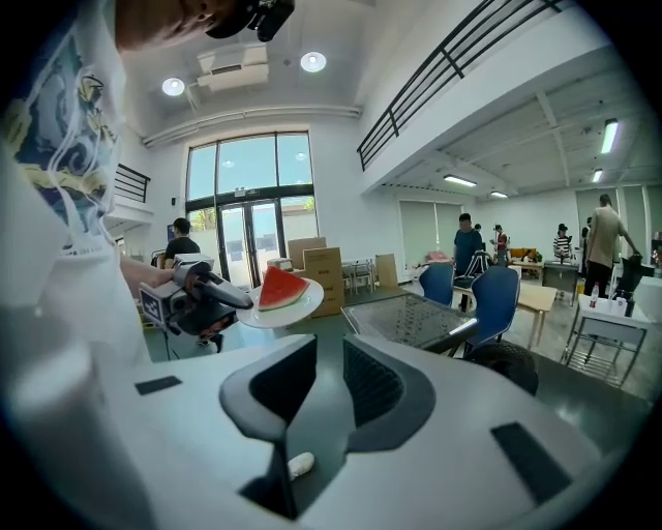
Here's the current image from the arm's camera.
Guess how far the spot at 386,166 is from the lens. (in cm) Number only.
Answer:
251.5
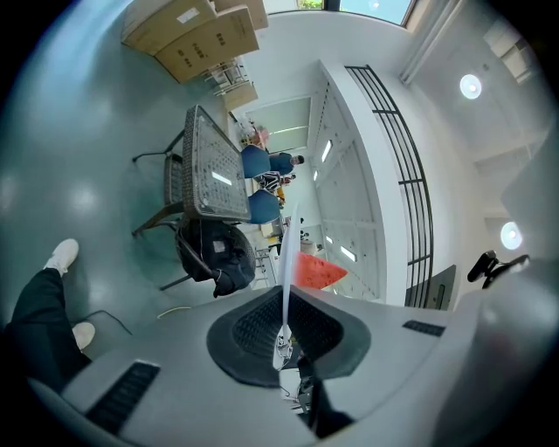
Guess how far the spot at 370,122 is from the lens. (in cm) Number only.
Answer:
167.0
